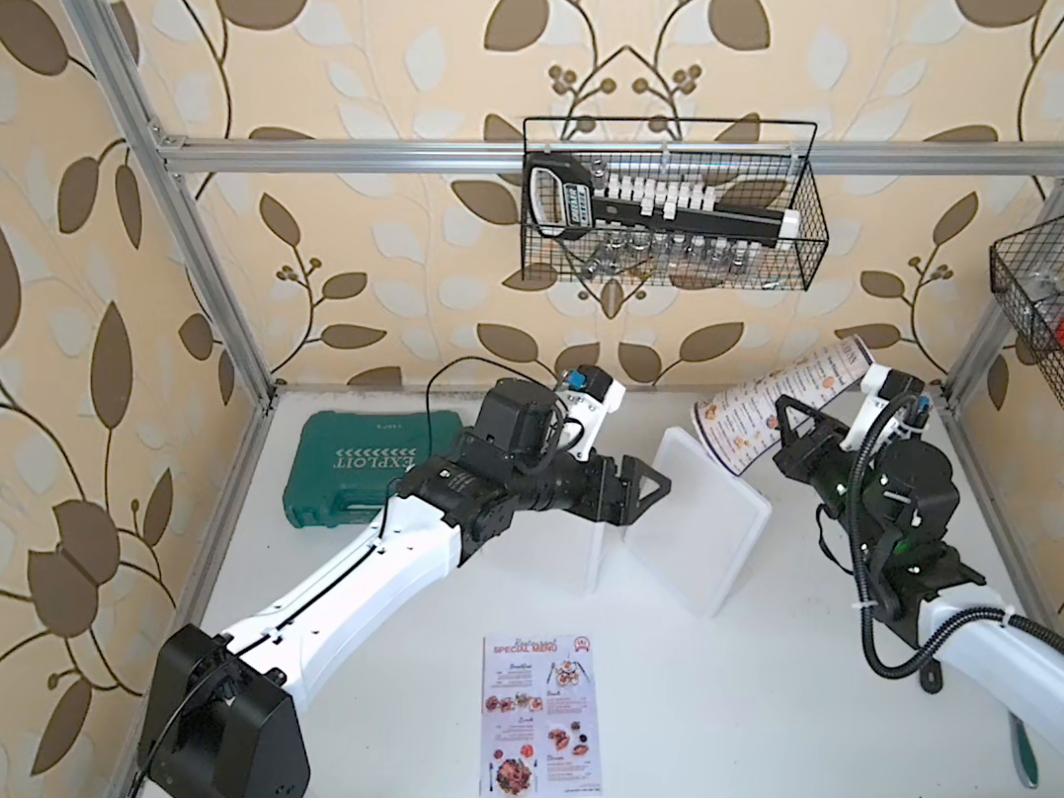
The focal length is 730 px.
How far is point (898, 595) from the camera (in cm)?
62.6
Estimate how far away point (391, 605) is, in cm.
52.9
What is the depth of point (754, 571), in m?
1.002
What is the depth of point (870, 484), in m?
0.644
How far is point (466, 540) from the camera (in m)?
0.581
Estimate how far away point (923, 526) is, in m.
0.589
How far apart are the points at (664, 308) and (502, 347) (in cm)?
27.0
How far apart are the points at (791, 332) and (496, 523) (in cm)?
75.4
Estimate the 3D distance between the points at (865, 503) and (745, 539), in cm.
21.1
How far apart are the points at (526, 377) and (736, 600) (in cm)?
48.8
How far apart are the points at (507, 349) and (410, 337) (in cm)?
15.9
